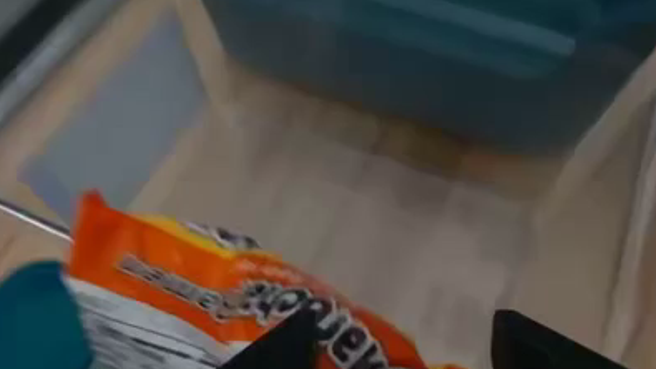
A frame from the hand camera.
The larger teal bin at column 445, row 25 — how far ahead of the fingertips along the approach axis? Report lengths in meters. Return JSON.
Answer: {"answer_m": 0.161}
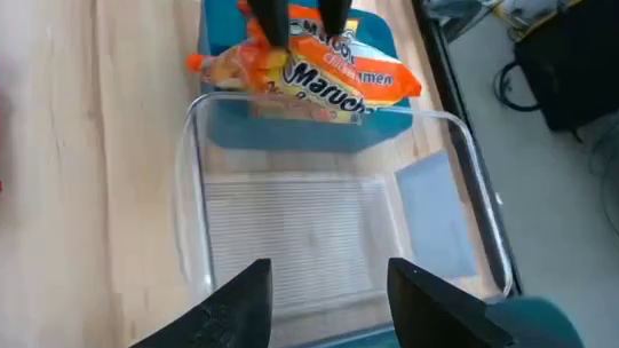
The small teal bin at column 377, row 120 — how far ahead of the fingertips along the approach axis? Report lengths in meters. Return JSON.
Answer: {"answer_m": 0.225}
